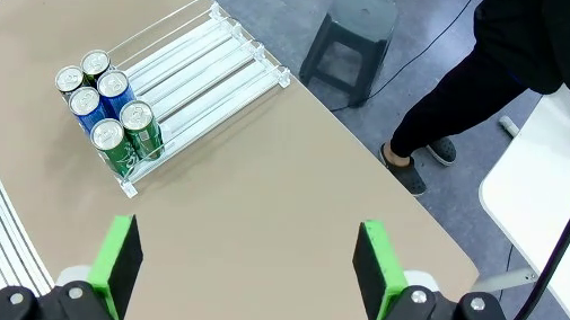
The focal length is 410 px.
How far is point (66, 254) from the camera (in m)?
0.632
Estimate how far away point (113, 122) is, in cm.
59.3
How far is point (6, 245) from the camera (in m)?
0.754
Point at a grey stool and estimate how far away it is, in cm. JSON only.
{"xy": [357, 26], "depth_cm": 147.5}
